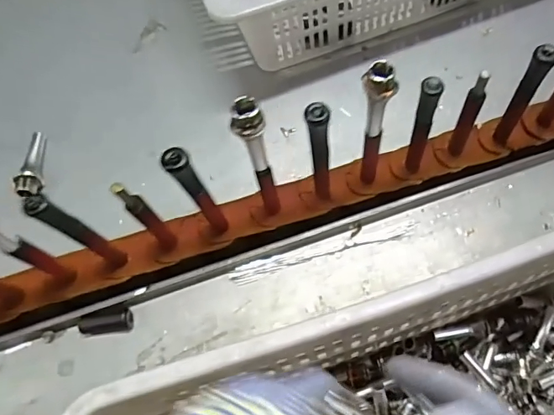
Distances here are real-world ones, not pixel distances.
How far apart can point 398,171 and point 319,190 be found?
0.306 ft

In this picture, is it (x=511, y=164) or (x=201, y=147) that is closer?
(x=511, y=164)

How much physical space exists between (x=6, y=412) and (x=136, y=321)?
133 millimetres

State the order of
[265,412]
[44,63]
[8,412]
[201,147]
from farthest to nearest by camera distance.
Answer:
[44,63], [201,147], [8,412], [265,412]

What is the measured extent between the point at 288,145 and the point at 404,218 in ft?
0.544

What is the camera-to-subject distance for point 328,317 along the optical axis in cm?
35.9

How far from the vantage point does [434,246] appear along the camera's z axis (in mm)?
478

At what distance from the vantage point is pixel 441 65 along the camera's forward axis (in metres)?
0.588

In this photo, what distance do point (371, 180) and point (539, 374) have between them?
0.313 metres

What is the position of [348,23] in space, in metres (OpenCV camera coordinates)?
(0.090, -0.229, 0.579)

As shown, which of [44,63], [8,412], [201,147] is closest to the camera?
[8,412]

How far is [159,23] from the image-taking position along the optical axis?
0.686 m

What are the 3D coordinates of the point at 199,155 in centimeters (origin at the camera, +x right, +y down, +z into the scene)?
(-9.0, -6.2, 57.8)

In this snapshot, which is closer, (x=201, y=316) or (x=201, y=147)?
(x=201, y=316)

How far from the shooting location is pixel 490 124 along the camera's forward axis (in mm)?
508

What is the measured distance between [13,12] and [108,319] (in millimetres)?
492

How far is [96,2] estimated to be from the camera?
708 mm

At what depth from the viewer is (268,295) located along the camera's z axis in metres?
0.482

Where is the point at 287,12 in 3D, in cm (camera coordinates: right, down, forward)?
(1.3, -21.8, 53.0)

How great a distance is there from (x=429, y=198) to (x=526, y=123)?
140 mm

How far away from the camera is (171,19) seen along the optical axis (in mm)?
688

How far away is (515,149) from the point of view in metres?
0.502

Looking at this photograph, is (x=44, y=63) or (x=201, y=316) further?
(x=44, y=63)
